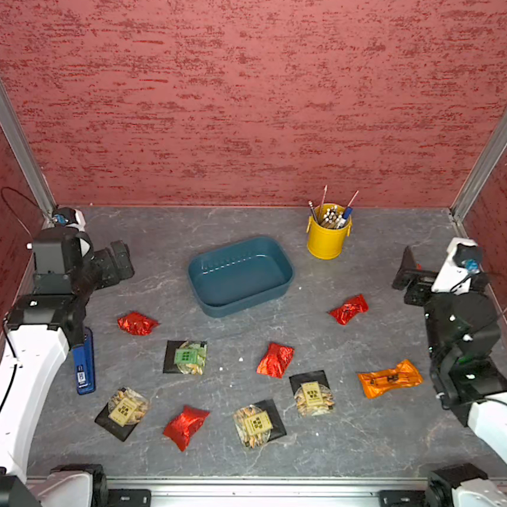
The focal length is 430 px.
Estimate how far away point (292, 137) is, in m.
1.084
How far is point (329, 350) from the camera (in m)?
0.961
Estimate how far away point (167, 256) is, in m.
1.126
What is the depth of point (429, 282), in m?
0.692
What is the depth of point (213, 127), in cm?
105.9
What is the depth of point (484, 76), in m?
0.960
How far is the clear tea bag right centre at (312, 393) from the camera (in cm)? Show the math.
Edge pixels: (306, 372), (318, 414)
Real size ≈ 8.7 cm
Size in the image = sqrt((318 - 306)^2 + (414 - 372)^2) = 44 px
Depth = focal length * real size / size in the image = 430 * 8.7 / 44 = 85.0 cm
